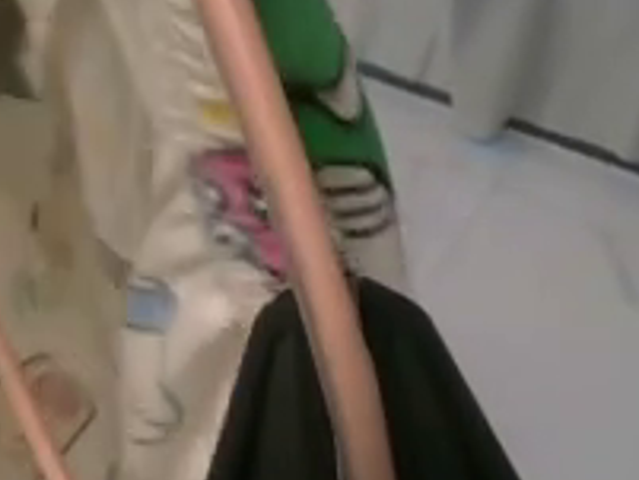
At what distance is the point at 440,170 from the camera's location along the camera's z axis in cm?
158.2

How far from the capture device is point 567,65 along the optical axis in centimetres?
152.3

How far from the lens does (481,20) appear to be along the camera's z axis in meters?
1.49

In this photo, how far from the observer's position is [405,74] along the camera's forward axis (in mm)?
1681

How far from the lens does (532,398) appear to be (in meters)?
1.31

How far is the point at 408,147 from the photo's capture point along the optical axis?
5.285ft
